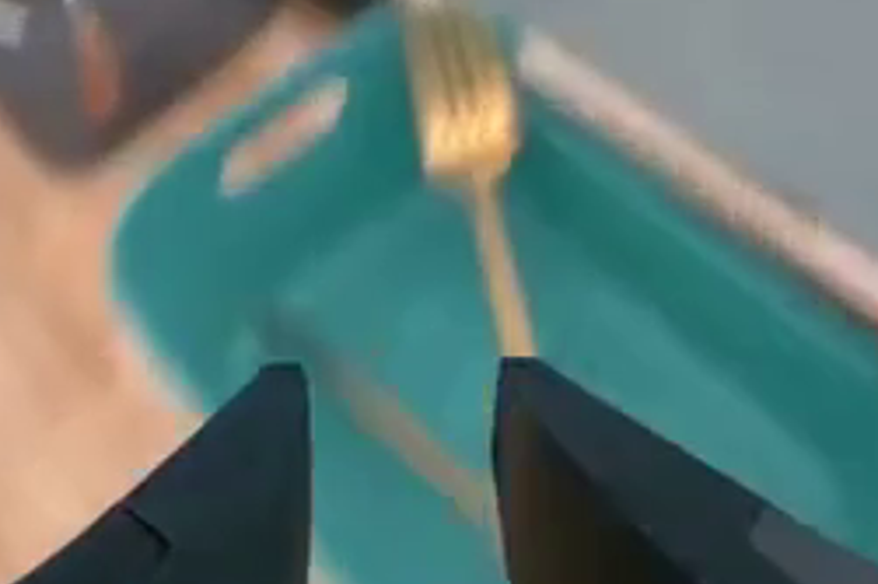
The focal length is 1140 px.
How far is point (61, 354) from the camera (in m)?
0.39
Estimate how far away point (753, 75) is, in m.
1.42
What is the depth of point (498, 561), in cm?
32.2
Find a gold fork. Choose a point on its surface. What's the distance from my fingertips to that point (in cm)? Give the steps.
Where the fingertips would meet: pixel (415, 401), depth ≈ 10.9 cm
Gold fork: pixel (463, 169), depth ≈ 34.0 cm
Forward = object depth − fingertip depth = 34.0 − 10.9 = 23.1 cm
Right of the fingertips ≈ 3.7 cm
Down from the fingertips ≈ -3.0 cm
Straight-line distance = √(forward² + right² + down²) = √(23.1² + 3.7² + (-3.0)²) = 23.6 cm
